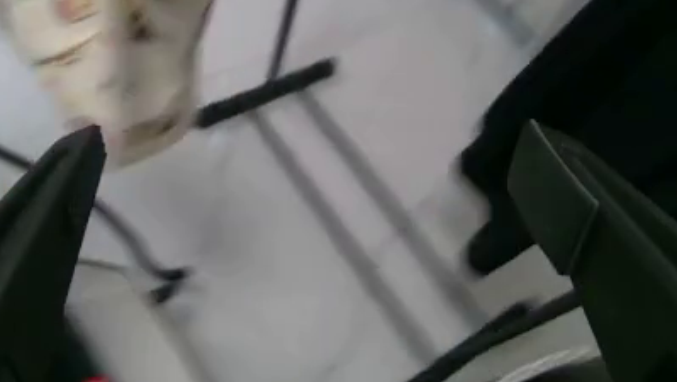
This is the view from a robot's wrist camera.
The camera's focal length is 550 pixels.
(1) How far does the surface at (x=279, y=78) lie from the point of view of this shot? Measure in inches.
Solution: 51.4
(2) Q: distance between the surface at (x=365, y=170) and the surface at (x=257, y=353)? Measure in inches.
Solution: 19.3
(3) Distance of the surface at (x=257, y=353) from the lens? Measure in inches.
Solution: 40.9
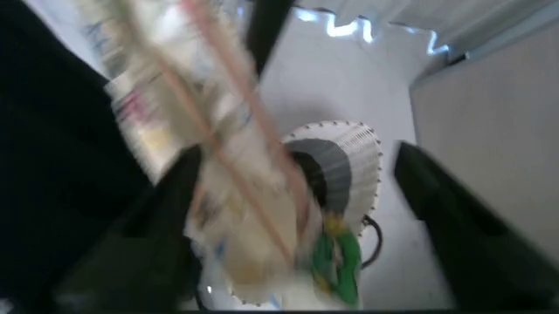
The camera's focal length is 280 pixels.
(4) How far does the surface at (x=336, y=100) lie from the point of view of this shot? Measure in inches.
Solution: 48.3
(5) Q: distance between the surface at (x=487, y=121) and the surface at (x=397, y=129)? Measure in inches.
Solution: 13.6
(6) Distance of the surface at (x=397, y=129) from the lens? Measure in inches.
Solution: 50.4
